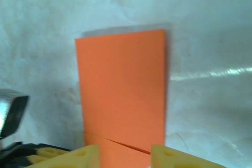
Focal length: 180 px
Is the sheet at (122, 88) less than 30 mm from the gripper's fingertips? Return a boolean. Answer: false
